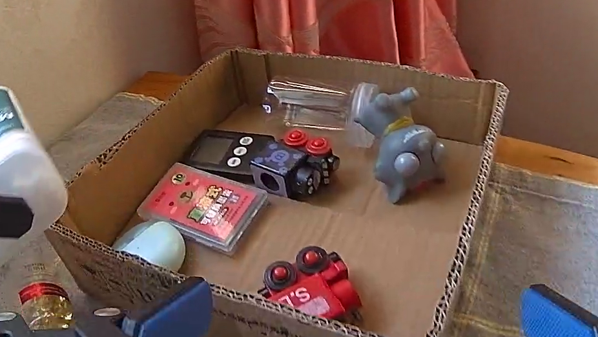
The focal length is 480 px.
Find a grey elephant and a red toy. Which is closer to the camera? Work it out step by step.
Grey elephant: at (405, 149), depth ≈ 33.2 cm
Red toy: at (314, 290), depth ≈ 25.9 cm
Depths: 25.9 < 33.2
Closer to the camera: red toy
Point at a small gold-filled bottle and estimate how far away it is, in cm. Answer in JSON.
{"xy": [44, 303], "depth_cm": 24.5}
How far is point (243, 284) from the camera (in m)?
0.296
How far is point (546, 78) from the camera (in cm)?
104.6
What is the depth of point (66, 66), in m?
0.443
